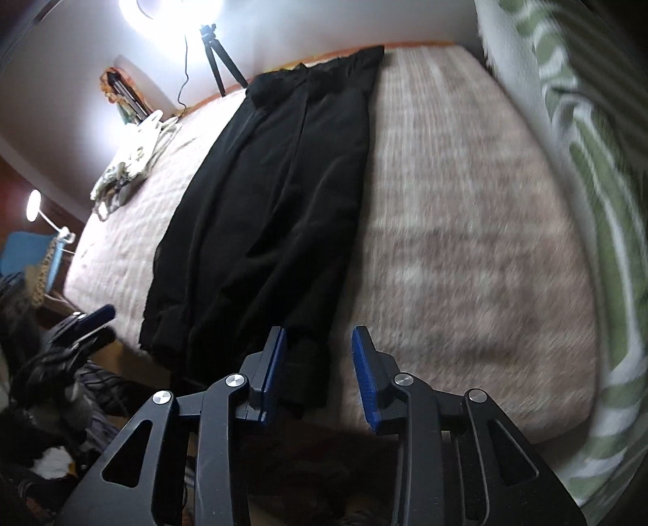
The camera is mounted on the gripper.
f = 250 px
Could you estimate how far point <155, 234> is from the camera?
A: 49.9 centimetres B: 29.1 centimetres
B
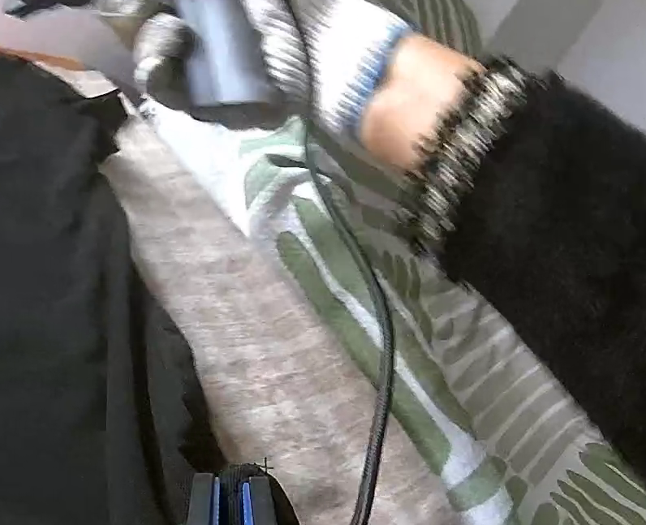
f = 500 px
Could you estimate how far point <418, 465> is from the camera?
A: 14.9 centimetres B: 26.3 centimetres
B
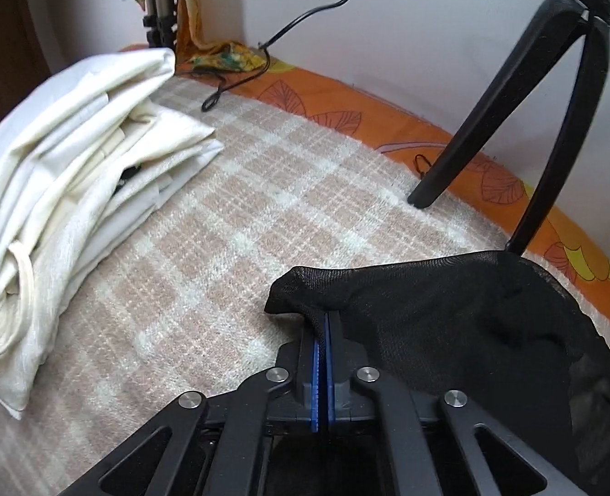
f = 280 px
Could you estimate how far point <253, 244> is from the camera?
A: 14.8 centimetres B: 9.6 centimetres
A
